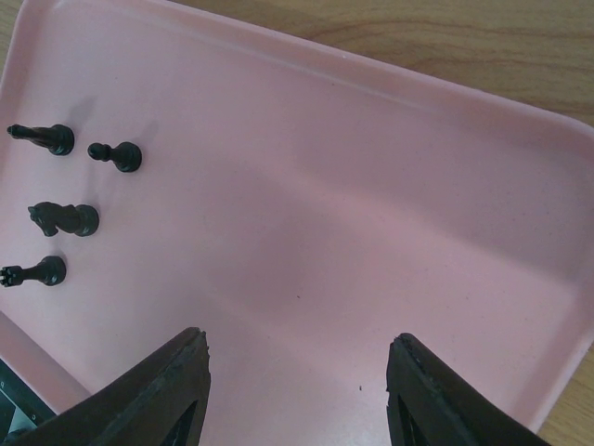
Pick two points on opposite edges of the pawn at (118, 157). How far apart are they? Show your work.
Real span ≈ 2.3 cm
Opposite edges: (90, 157), (141, 157)
Apparent span = 141 - 90 = 51 px
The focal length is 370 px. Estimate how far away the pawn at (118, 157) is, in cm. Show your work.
Distance from the camera = focal length · real span / apparent span = 370 · 2.3 / 51 = 16.7 cm
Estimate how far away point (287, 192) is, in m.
0.156
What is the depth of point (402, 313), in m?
0.138
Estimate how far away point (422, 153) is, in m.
0.135
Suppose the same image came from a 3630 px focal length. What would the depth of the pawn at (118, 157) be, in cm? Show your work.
Distance from the camera = focal length · real span / apparent span = 3630 · 2.3 / 51 = 163.7 cm
